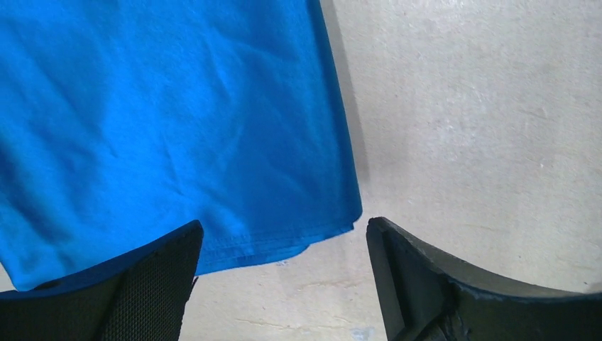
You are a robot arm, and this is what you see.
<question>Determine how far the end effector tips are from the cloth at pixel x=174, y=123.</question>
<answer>Roughly 89 mm.</answer>
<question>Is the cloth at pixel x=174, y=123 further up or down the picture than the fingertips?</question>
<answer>Up.</answer>
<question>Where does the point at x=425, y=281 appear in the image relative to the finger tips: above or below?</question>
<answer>Below.</answer>
